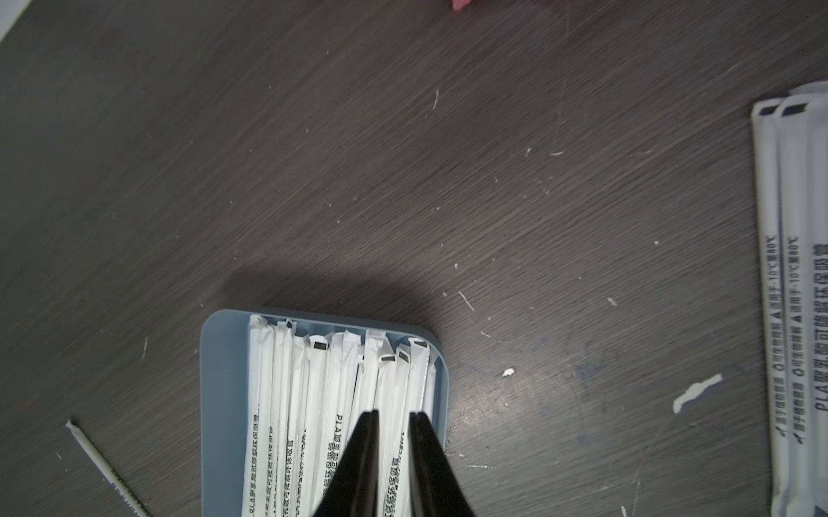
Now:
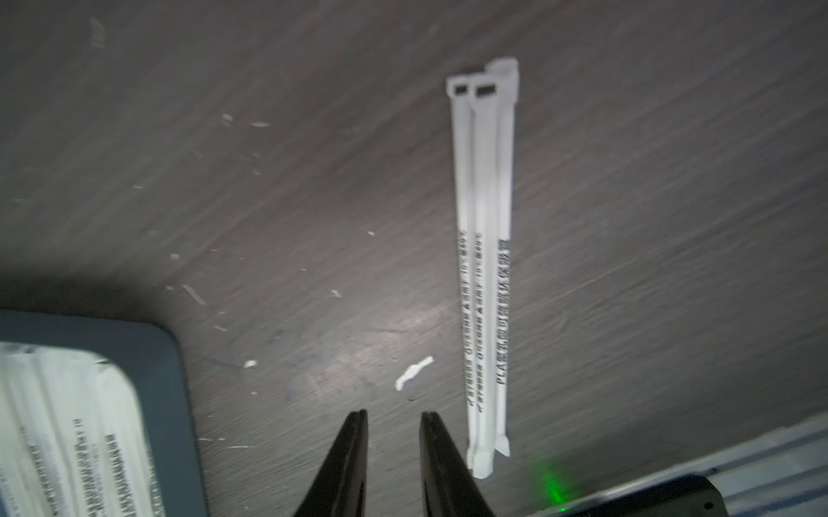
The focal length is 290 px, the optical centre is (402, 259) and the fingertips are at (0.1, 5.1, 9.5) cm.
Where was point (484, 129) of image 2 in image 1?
[794, 142]
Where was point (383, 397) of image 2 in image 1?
[656, 419]
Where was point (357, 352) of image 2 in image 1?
[629, 365]
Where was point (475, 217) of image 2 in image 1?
[783, 223]
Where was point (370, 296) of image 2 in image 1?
[650, 305]
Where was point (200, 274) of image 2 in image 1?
[476, 282]
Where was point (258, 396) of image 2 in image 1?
[510, 409]
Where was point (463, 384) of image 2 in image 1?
[764, 409]
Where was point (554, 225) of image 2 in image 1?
out of view
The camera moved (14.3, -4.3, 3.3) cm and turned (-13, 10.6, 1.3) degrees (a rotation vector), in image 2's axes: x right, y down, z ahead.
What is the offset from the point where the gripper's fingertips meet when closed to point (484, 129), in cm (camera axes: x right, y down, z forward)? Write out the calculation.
Same point in image 1: (794, 142)
Lens distortion: small
Corrected for the turn = (794, 142) rotated by (13, -10.6, -1.3) degrees = (701, 83)
Disparity in x = 701 − 484 = 217 px
Pixels from centre = 701 − 402 = 299 px
Depth = (focal length × move right − pixels from centre × move ahead) / disparity = (290 × 14.3 − 299 × 3.3) / 217 = (4147 − 986.7) / 217 = 3160.3 / 217 = 14.6 cm
Right of the camera ≈ 4.1 cm
Down from the camera ≈ -6.1 cm
From the fingertips = (right, down, depth) − fingertips = (4.1, -6.1, 14.6) − (0.1, 5.1, 9.5) = (4.0, -11.2, 5.1) cm
Would the fingertips close on that exact spot? no
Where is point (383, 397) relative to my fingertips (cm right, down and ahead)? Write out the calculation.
Same point in image 1: (656, 419)
Lens distortion: small
Corrected for the turn = (656, 419) rotated by (13, -10.6, -1.3) degrees = (560, 324)
Disparity in x = 560 − 383 = 177 px
Pixels from centre = 560 − 402 = 158 px
Depth = (focal length × move right − pixels from centre × move ahead) / disparity = (290 × 14.3 − 158 × 3.3) / 177 = (4147 − 521.4) / 177 = 3625.6 / 177 = 20.5 cm
Right of the camera ≈ -1.4 cm
Down from the camera ≈ 9.1 cm
From the fingertips = (right, down, depth) − fingertips = (-1.4, 9.1, 20.5) − (0.1, 5.1, 9.5) = (-1.5, 4.0, 11.0) cm
Would the fingertips close on that exact spot? no
